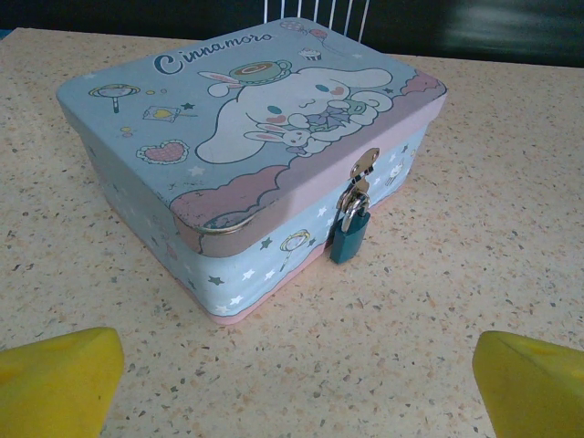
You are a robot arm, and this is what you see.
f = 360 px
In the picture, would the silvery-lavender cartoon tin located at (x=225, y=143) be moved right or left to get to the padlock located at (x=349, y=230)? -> right
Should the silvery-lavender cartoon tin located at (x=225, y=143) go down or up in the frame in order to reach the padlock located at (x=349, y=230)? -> down
